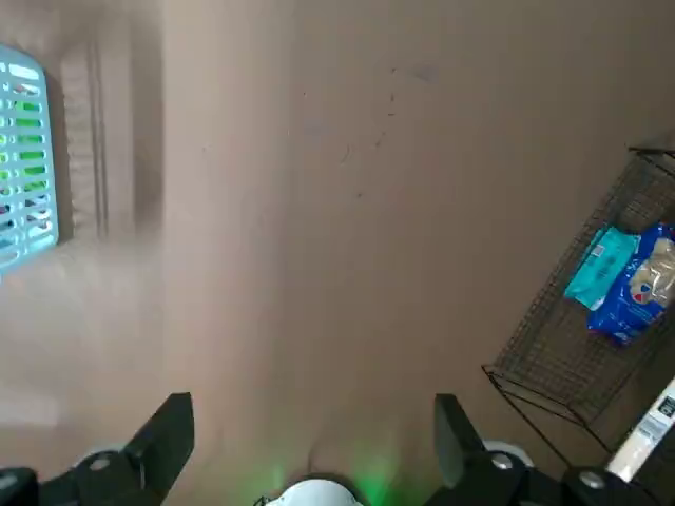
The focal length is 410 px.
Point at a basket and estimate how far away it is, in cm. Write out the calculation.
Position in the image: (26, 158)
Edges: (31, 56), (31, 255)
Size in pixels = 255 - 56 = 199 px
Physical size ~ 24.6 cm
Depth = focal length * physical size / size in pixels = 410 * 24.6 / 199 = 50.7 cm
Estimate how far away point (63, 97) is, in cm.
53.2
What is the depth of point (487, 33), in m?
0.53
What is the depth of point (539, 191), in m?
0.59
